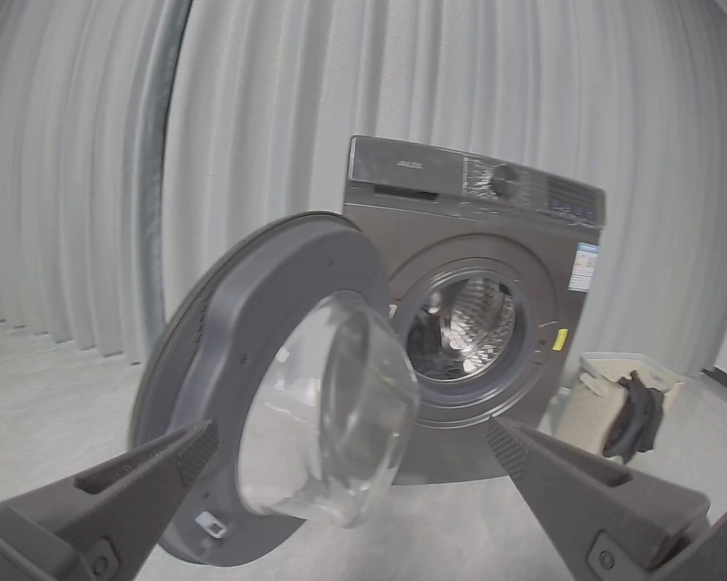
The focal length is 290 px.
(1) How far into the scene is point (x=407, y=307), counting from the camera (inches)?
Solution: It's about 22.5 inches away.
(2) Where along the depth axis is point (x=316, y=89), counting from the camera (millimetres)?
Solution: Close to 835 millimetres.
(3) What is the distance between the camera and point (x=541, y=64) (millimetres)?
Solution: It's roughly 827 millimetres from the lens.
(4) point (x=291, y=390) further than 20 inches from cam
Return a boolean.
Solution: False
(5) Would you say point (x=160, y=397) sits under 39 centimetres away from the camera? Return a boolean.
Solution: True
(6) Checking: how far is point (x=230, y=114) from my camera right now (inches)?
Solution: It's roughly 30.9 inches from the lens.
